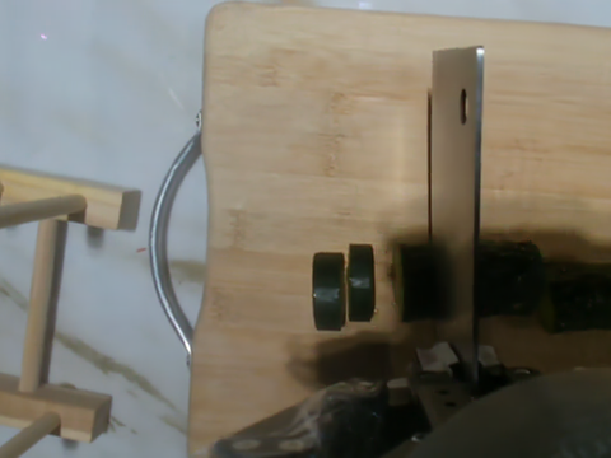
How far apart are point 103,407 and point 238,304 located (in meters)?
0.096

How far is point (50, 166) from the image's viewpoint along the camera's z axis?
0.311 metres

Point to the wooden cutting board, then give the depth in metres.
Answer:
[307,140], 0.277 metres

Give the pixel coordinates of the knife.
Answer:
[453,166]

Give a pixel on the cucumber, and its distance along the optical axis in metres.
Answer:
(600, 294), 0.243 metres

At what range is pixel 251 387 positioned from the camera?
0.968 ft

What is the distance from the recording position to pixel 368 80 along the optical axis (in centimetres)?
27.0

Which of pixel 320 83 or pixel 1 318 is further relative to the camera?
pixel 1 318

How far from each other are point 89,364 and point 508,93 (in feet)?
0.844

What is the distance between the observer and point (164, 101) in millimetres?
301

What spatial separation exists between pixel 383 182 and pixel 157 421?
0.179 metres

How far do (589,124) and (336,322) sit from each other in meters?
0.150

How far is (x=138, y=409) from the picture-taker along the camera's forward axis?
322 mm

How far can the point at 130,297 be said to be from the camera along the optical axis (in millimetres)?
315

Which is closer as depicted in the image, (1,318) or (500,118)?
(500,118)

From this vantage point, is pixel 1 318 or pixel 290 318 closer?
pixel 290 318

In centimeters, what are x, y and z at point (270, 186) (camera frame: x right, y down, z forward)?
(-1.7, -2.1, 28.2)

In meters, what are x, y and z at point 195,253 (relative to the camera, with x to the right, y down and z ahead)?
(-0.057, 0.013, 0.308)

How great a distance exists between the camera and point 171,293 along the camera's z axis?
1.023ft

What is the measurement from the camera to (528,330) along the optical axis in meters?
0.276
